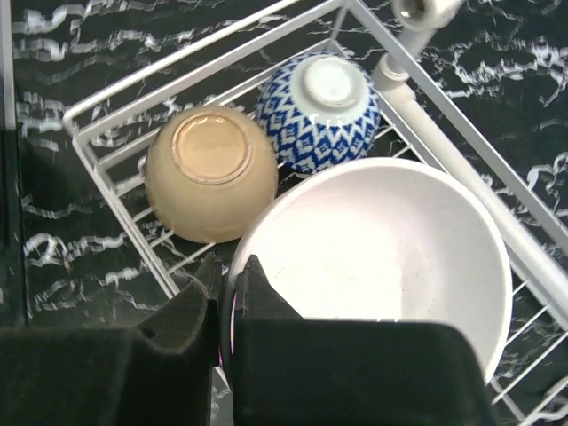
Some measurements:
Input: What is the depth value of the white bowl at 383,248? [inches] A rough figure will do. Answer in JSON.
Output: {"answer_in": 7}
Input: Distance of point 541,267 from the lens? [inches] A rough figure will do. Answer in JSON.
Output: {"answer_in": 14}
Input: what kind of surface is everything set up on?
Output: a black surface with white marble-like veins
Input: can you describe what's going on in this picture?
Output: a dark gripper is at the rim of a white dish over a white wire rack. a tan bowl and a blue and white patterned one sit upside down in the rack. the surface underneath is black with white veining.
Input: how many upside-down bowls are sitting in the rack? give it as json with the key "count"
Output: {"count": 2}
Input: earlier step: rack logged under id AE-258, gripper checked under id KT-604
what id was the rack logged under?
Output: the rack was logged under id AE-258.
